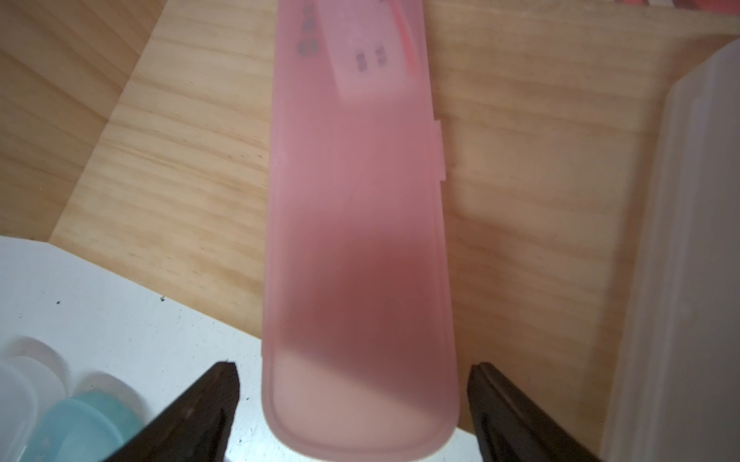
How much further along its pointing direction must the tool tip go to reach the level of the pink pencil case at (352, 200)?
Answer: about 4.3 centimetres
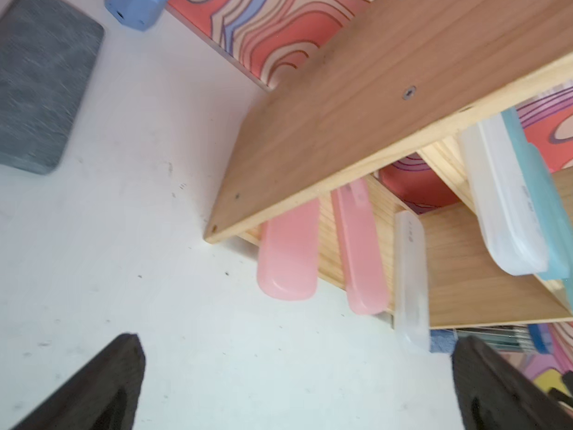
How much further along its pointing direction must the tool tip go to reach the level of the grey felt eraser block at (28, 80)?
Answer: about 20.9 centimetres
